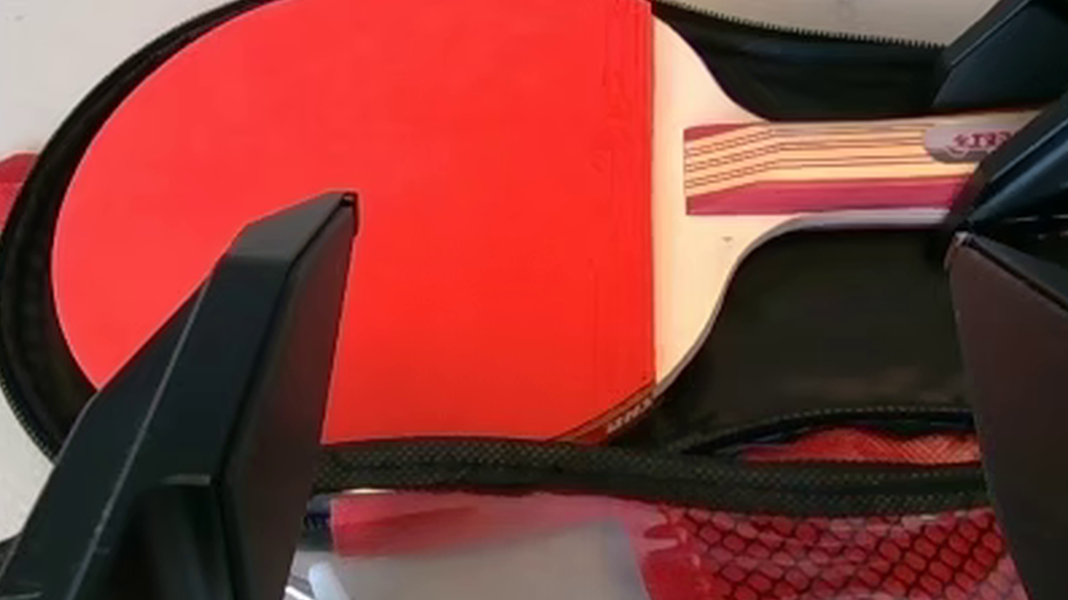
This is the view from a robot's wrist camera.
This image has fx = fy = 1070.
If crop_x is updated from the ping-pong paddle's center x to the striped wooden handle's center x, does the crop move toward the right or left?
Right
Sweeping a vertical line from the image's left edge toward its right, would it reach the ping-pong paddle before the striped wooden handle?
Yes
